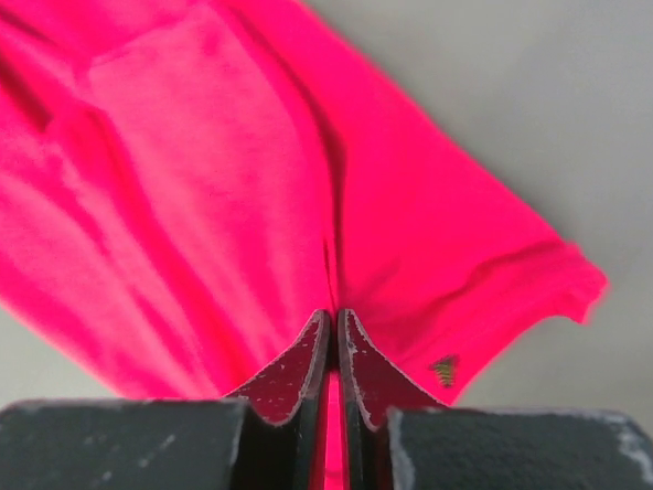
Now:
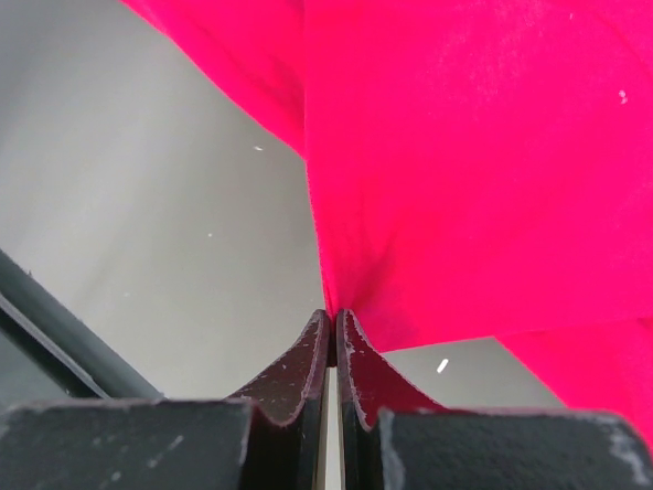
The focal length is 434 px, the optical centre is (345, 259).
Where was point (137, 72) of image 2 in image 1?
out of view
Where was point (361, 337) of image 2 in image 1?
on the gripper
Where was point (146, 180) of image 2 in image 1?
out of view
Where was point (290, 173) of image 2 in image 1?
out of view
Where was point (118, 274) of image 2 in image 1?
out of view
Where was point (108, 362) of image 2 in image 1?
out of view
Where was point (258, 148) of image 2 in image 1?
out of view
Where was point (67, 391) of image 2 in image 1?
out of view
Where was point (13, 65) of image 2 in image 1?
out of view
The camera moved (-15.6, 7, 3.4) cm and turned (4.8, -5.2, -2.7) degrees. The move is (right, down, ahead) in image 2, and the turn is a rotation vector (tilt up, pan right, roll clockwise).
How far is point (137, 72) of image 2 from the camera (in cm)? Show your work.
Same point in image 1: out of view, so can't triangulate
Depth by eye ≈ 22.5 cm
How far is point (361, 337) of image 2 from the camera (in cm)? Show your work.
Same point in image 1: it moves with the camera, so can't triangulate
Depth by eye ≈ 11.5 cm
